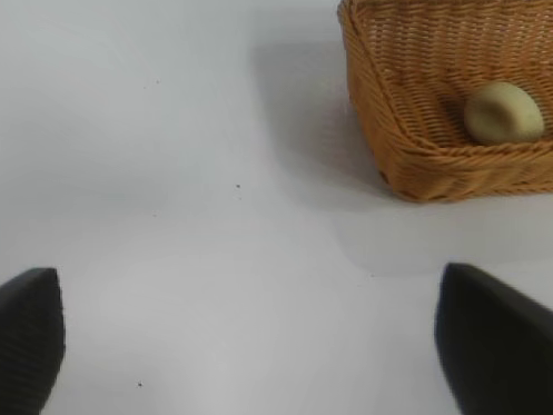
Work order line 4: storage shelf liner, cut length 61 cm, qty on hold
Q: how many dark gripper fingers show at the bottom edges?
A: Two
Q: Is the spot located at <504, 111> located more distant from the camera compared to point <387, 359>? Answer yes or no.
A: yes
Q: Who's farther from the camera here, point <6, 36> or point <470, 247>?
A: point <6, 36>
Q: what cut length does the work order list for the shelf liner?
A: The work order lists a cut length of 61 cm.
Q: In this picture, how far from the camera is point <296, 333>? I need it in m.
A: roughly 0.374 meters
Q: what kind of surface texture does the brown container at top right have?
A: It has a woven, wicker-like texture.
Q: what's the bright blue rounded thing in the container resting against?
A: The rounded thing isn't blue, it's a pale cream or tan colour, and it's near the container's front wall.
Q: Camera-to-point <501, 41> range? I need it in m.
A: roughly 0.529 meters
